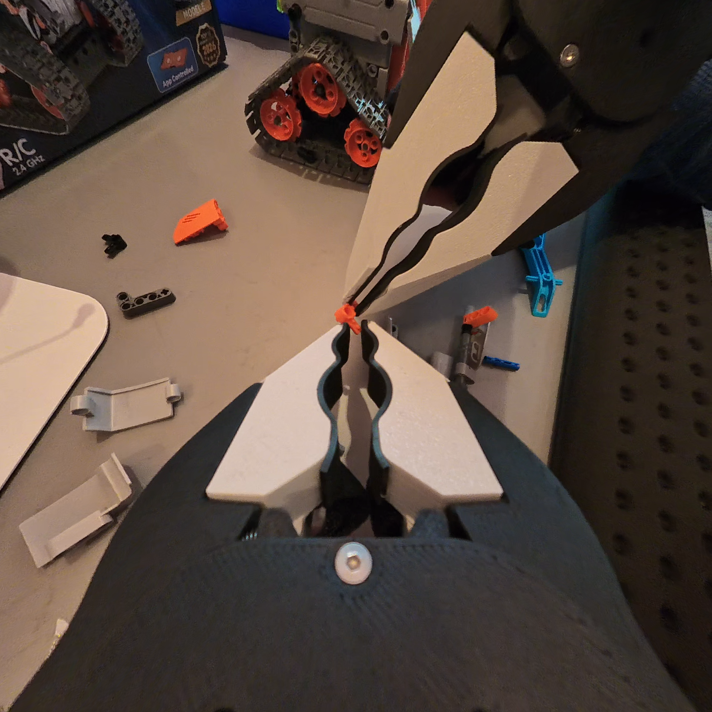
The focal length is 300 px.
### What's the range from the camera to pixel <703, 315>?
21.8 centimetres

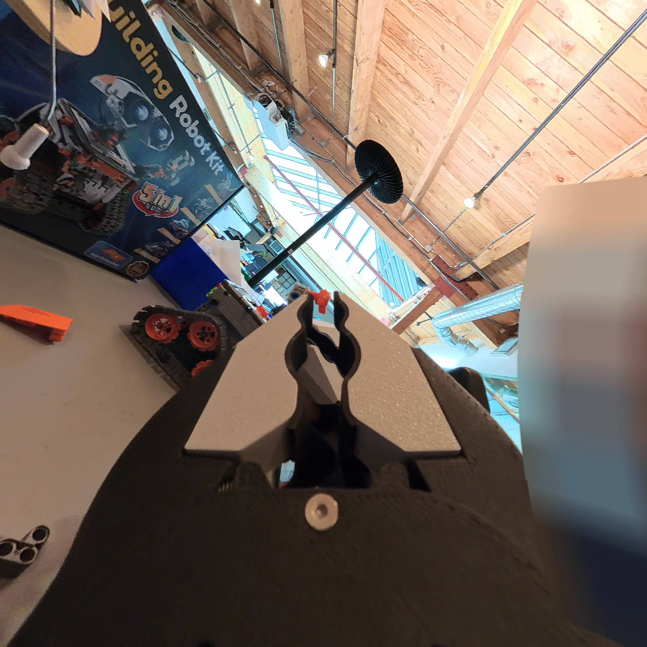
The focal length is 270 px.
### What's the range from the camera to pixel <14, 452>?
13.4 centimetres

